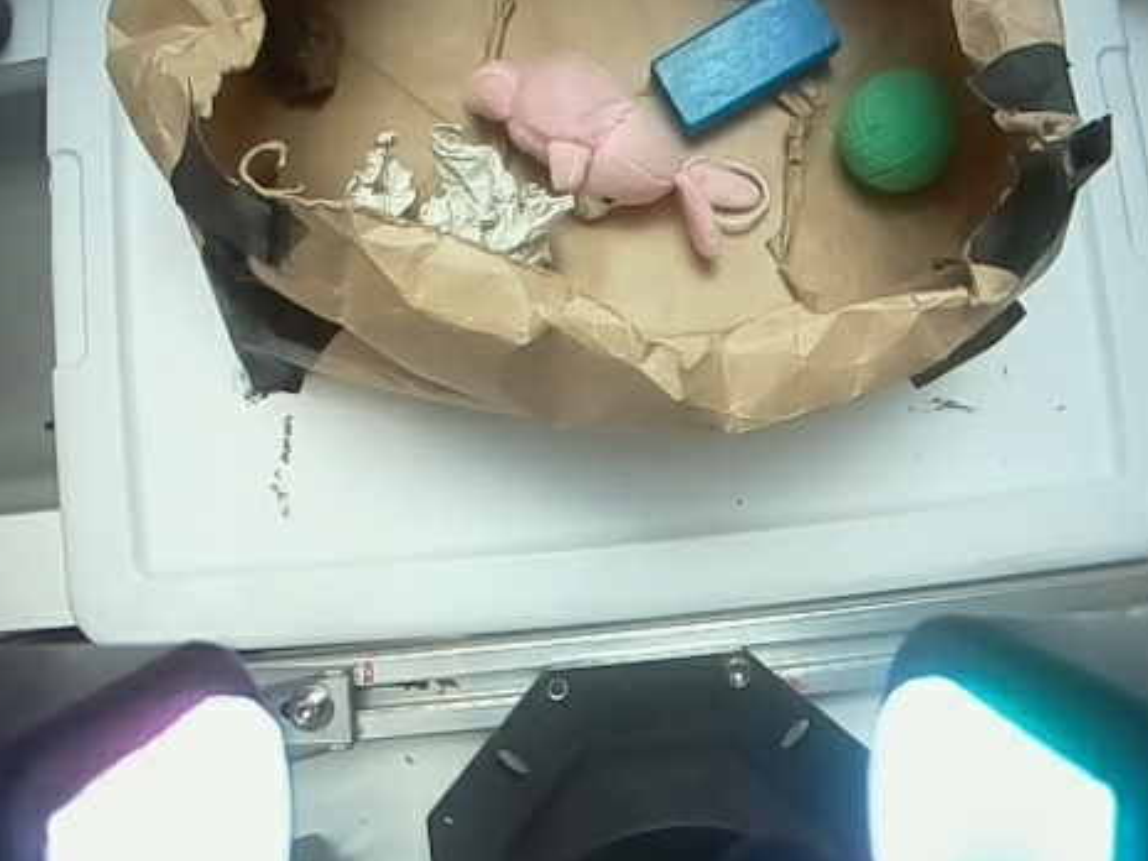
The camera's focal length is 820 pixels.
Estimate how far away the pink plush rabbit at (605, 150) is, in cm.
30.6
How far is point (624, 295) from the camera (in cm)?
30.3
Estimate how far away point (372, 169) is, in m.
0.30
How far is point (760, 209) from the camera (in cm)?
30.2
